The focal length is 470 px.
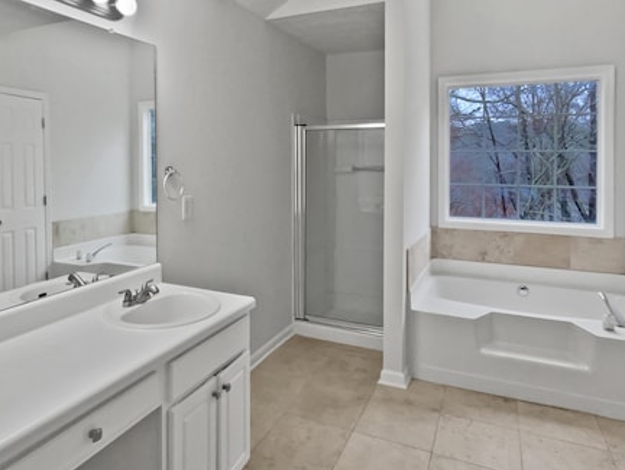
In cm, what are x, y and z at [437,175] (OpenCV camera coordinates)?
(104, -50, 404)

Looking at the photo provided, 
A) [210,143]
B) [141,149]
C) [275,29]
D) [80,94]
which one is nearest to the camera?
[80,94]

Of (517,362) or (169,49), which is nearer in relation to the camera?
(169,49)

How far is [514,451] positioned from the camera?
2416 millimetres

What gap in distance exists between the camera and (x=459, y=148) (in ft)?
13.4

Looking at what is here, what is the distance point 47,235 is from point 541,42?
3.69 m

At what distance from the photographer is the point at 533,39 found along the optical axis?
3.73 m

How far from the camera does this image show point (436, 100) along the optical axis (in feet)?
13.2

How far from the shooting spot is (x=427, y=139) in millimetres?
3817

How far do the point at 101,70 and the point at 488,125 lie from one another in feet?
10.2

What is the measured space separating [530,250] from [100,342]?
3.37 meters

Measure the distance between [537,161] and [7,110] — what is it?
12.1ft

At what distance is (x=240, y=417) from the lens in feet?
6.34

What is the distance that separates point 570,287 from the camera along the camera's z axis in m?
3.74

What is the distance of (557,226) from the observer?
3.82m

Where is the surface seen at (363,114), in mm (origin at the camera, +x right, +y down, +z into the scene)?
(442, -1068, 4213)

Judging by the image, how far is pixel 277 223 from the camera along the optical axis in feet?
11.7

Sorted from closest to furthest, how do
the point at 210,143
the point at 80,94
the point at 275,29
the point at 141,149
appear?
1. the point at 80,94
2. the point at 141,149
3. the point at 210,143
4. the point at 275,29

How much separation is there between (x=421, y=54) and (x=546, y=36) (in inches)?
38.8

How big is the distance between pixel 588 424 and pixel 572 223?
1.66m

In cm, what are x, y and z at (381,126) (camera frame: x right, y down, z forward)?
(50, -82, 358)

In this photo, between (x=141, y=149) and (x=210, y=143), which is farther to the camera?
(x=210, y=143)

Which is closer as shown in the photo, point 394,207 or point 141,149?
point 141,149
